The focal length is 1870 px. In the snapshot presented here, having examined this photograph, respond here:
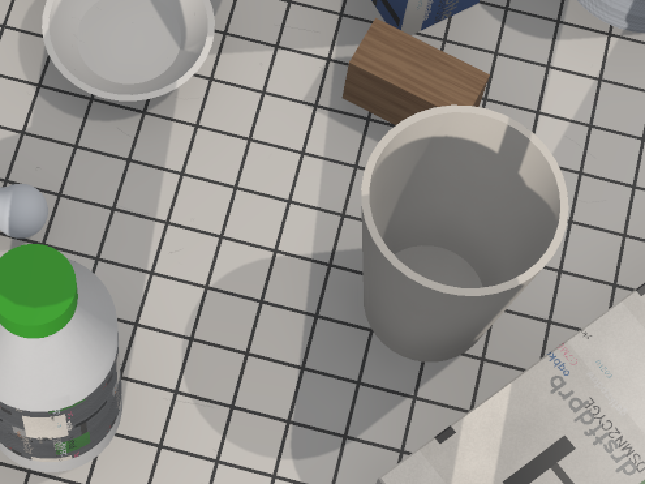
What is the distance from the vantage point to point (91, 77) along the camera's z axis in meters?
0.81

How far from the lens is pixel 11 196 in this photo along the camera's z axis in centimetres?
76.9

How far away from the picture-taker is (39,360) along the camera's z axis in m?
0.65

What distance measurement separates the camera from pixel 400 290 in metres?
0.70

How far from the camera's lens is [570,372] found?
737mm

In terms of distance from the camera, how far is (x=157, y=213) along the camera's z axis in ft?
2.61

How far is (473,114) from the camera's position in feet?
2.31
